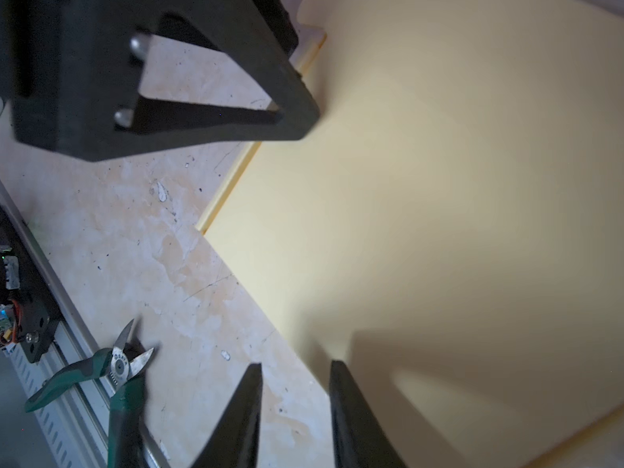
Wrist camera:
closest to cam between the surface at (31, 429) and the surface at (423, 370)?
A. the surface at (31, 429)
B. the surface at (423, 370)
-> B.
I'd like the distance from the camera to the surface at (16, 314).
A. 10.4 inches
B. 15.9 inches
C. 24.4 inches
D. 37.3 inches
-> A.
the surface at (524, 198) vs the surface at (338, 132), which is further away
A. the surface at (338, 132)
B. the surface at (524, 198)
-> A.
Could you estimate how far the surface at (532, 296) is from the camera?
A. 7.4 inches
B. 3.4 inches
C. 5.0 inches
-> B.
Find the distance between the surface at (419, 296) and the camera.
A. 5.6 inches
B. 3.8 inches
-> B.
